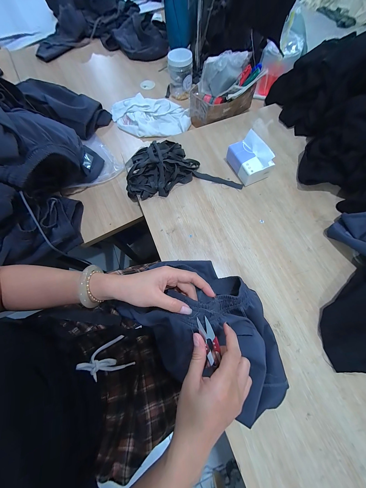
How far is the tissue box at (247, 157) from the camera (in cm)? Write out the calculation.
Opposite edges: (237, 142), (264, 178)
Actual size: about 13.4 cm
Apparent size = sqrt((264 - 237)^2 + (178 - 142)^2) = 45 px
Focal length: about 170 px
Depth = focal length * actual size / apparent size = 170 * 13.4 / 45 = 50.6 cm
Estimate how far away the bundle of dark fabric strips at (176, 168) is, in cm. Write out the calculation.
Opposite edges: (128, 196), (242, 184)
Actual size: about 34.6 cm
Apparent size = sqrt((242 - 128)^2 + (196 - 184)^2) = 115 px
Depth = focal length * actual size / apparent size = 170 * 34.6 / 115 = 51.1 cm
